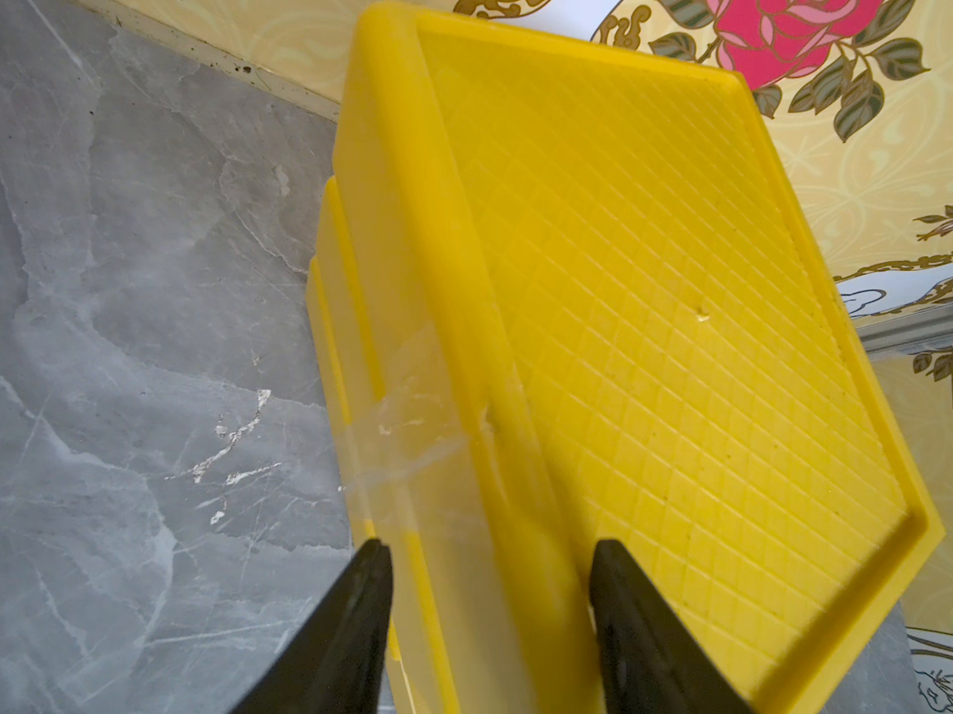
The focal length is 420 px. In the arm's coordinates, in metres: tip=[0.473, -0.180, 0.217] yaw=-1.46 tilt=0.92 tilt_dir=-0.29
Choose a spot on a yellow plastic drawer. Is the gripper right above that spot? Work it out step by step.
Yellow plastic drawer: at (592, 355)
Going straight down, the gripper lands at: (484, 563)
Gap right in the picture ≈ 0.032 m
Gap up in the picture ≈ 0.049 m
Picture right, in the arm's axes = (cos(yaw), sin(yaw)) = (cos(-1.46), sin(-1.46)) = (0.111, -0.994)
Picture up, in the arm's axes = (-sin(yaw), cos(yaw)) = (0.994, 0.111)
Move = gap right * picture right + gap up * picture up = 0.032 * (0.111, -0.994) + 0.049 * (0.994, 0.111) = (0.052, -0.026) m
Target = tip + move = (0.473, -0.180) + (0.052, -0.026) = (0.525, -0.206) m
Distance to move = sqrt(0.052^2 + (-0.026)^2) = 0.058 m
Lined up (within 0.02 m)? 0.058 >= 0.02, so no
